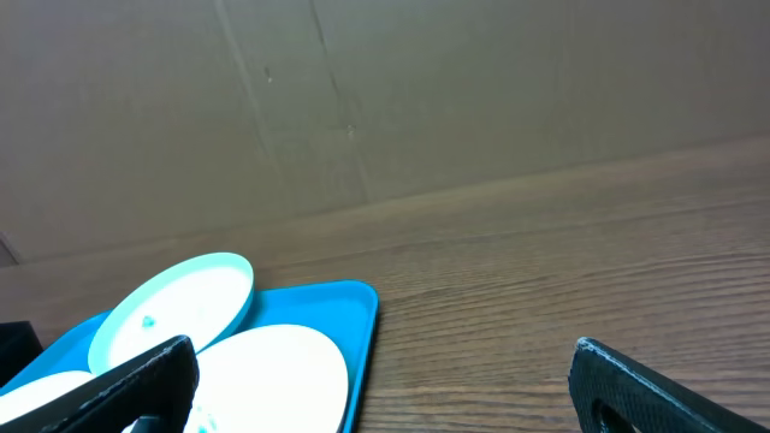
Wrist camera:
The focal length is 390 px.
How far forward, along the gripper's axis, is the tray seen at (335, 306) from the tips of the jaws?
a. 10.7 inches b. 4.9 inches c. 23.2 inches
a

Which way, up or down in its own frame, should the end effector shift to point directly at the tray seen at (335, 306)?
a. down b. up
a

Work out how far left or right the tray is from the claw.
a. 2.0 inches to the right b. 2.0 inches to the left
b

